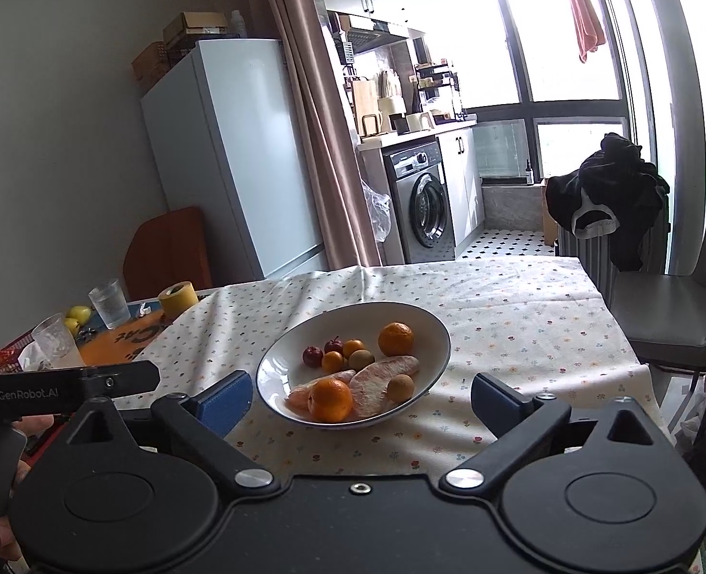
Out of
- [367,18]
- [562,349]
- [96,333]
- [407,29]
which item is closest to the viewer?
[562,349]

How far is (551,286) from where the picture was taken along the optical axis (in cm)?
45.2

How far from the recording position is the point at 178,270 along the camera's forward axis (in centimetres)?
120.4

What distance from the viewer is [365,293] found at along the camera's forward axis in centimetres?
56.6

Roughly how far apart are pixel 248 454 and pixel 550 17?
2.944 m

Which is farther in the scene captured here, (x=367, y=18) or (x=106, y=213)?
(x=367, y=18)

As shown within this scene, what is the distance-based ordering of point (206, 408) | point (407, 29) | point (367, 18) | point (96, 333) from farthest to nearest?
point (407, 29) > point (367, 18) > point (96, 333) > point (206, 408)

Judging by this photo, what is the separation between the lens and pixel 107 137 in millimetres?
1119

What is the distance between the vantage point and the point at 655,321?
2.321ft

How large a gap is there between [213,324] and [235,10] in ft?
4.264

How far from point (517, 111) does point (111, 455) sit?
2.938 meters

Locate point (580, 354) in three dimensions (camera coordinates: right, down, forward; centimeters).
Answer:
(23.9, 7.1, 31.9)

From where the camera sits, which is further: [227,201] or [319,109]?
[319,109]

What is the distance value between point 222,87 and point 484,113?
2.220m

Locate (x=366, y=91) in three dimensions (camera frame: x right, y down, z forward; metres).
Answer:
(0.065, -0.996, 1.646)

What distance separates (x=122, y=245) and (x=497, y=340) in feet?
4.717

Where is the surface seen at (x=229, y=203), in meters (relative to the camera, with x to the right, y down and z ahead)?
(-0.412, -0.277, 1.126)

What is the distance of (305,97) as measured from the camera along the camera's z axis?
4.017 ft

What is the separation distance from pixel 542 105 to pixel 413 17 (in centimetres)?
115.3

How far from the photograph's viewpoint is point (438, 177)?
6.839 feet

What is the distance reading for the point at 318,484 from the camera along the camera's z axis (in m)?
0.057

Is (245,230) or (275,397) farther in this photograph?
(245,230)

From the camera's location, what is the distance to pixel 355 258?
4.783ft
